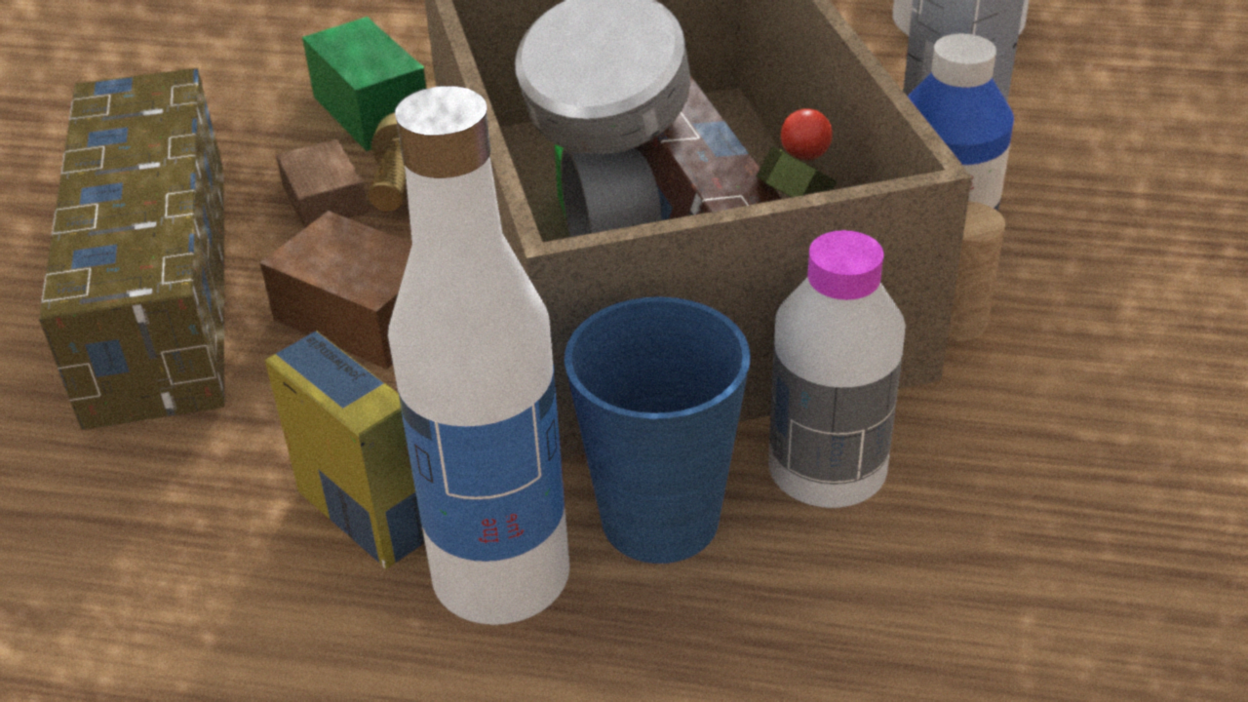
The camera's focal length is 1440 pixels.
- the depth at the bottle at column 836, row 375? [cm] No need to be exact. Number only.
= 60
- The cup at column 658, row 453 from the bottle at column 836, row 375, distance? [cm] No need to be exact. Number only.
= 8
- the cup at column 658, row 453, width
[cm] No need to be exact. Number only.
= 7
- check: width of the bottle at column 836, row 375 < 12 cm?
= Yes.
